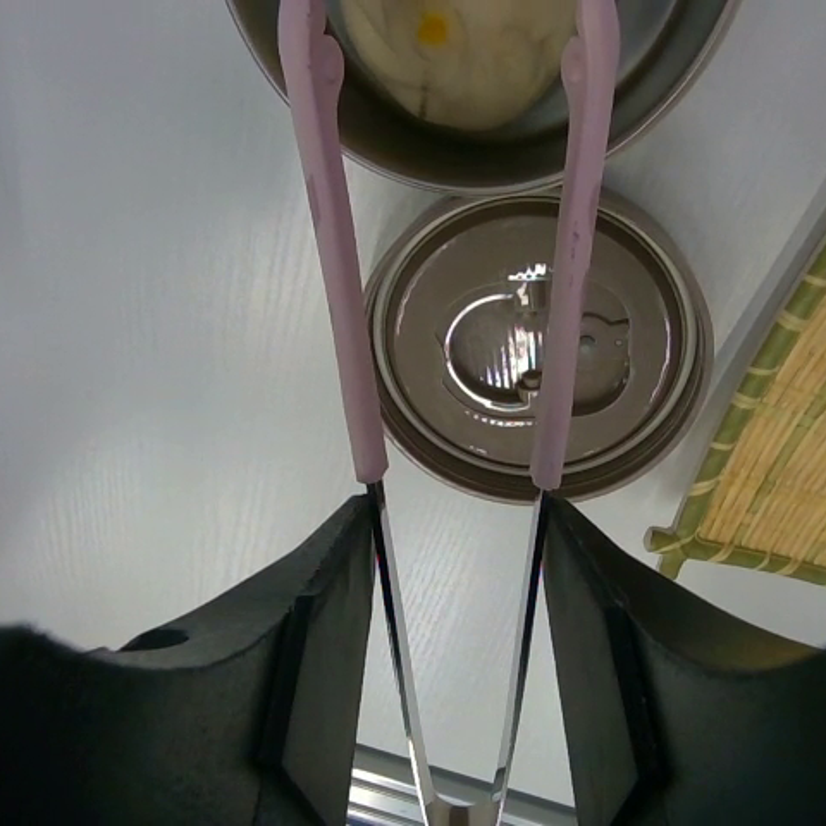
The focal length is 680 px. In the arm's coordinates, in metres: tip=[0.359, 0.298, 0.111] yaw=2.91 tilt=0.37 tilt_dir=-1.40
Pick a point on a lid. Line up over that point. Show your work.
Lid: at (462, 291)
Going straight down, the gripper lands at: (501, 335)
Error right in the picture: about -0.013 m
Error up in the picture: about 0.016 m
Picture right, in the arm's axes = (cos(yaw), sin(yaw)) = (cos(2.91), sin(2.91)) = (-0.973, 0.230)
Picture up, in the arm's axes = (-sin(yaw), cos(yaw)) = (-0.230, -0.973)
Move = error right * picture right + error up * picture up = -0.013 * (-0.973, 0.230) + 0.016 * (-0.230, -0.973) = (0.009, -0.019) m
Target = tip + move = (0.359, 0.298) + (0.009, -0.019) = (0.368, 0.279) m
Distance to move = sqrt(0.009^2 + (-0.019)^2) = 0.021 m
Lined up before the move (within 0.02 m)? 0.021 >= 0.02, so no
